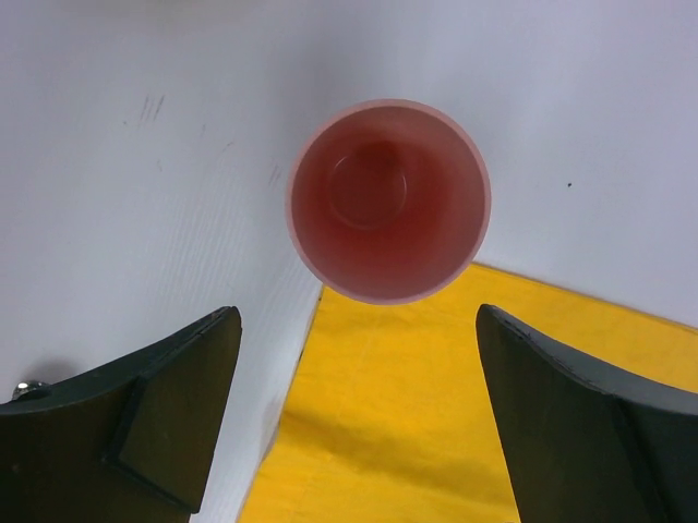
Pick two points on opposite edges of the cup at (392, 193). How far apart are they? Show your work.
Actual span ≈ 8.5 cm
Edge pixels: (342, 294), (434, 109)
Span in pixels = sqrt((434 - 342)^2 + (294 - 109)^2) = 207 px
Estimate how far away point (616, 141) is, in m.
0.300
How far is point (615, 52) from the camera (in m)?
0.288
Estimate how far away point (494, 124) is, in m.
0.295
